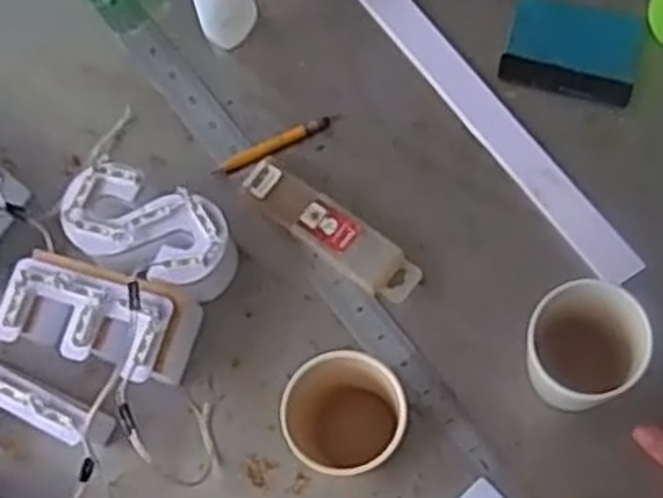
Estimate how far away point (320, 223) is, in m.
0.631
